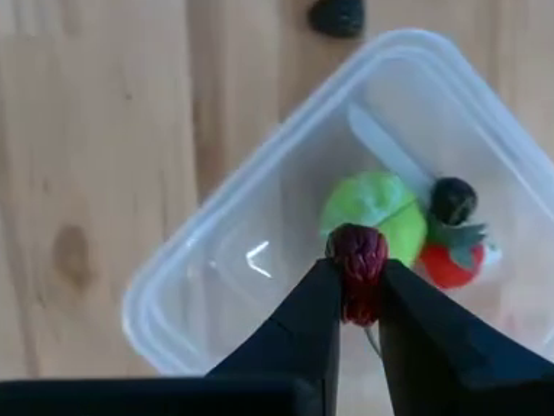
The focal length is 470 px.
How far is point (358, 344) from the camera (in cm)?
27.5
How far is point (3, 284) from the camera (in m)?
0.24
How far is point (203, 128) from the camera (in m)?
0.24
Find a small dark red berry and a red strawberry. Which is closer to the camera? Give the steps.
Small dark red berry: at (356, 251), depth ≈ 10.3 cm
Red strawberry: at (454, 263), depth ≈ 24.4 cm
Depths: 10.3 < 24.4
Closer: small dark red berry
